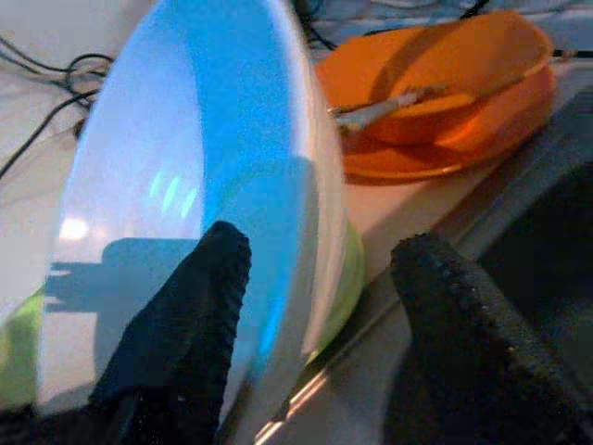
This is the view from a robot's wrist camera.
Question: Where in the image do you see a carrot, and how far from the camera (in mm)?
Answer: I don't see the carrot anywhere in the frame.

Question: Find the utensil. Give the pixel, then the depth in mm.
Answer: (389, 107), 237 millimetres

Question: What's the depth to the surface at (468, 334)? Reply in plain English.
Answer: Around 67 millimetres.

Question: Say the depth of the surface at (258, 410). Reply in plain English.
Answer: That's 78 millimetres.

